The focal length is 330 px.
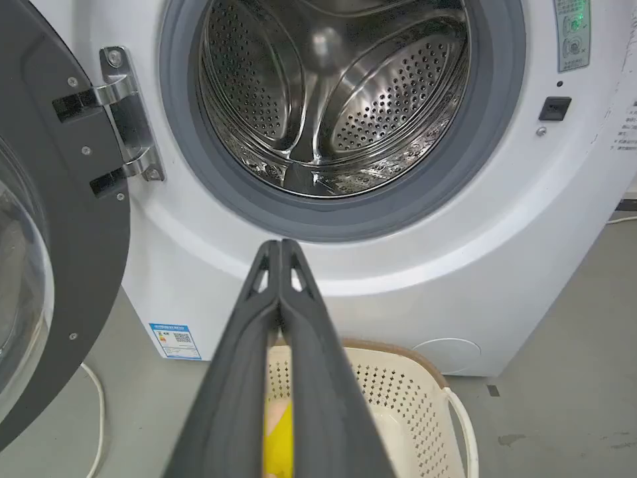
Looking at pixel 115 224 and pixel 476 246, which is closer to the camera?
pixel 115 224

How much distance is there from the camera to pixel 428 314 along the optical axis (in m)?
0.473

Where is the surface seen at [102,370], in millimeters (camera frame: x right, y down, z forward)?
(-430, 263, 603)

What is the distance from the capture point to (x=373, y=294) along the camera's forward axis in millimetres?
449

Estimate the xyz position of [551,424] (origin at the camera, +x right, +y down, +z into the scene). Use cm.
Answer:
(38.0, 30.4, 55.5)

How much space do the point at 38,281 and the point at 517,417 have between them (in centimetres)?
69.3

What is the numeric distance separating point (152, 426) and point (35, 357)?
0.403m

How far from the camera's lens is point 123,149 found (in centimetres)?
32.1

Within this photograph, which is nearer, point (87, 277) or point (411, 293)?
point (87, 277)

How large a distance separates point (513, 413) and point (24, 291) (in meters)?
0.701

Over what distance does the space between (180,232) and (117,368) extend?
1.314 feet

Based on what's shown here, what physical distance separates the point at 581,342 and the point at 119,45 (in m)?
0.892

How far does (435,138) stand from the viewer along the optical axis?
38.6 cm

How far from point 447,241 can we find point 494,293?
102 mm

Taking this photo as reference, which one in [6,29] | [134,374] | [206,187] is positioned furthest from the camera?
[134,374]

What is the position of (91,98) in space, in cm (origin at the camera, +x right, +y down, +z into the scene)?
(-20.5, -12.7, 26.6)

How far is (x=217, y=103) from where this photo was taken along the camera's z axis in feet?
1.231

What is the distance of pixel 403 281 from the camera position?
0.441 meters

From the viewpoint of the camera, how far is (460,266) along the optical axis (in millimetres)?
411

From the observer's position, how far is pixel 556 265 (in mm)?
407

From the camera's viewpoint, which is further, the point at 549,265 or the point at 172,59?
the point at 549,265

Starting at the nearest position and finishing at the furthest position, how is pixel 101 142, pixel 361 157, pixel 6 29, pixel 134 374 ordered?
1. pixel 6 29
2. pixel 101 142
3. pixel 361 157
4. pixel 134 374

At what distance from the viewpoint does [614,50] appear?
0.875ft
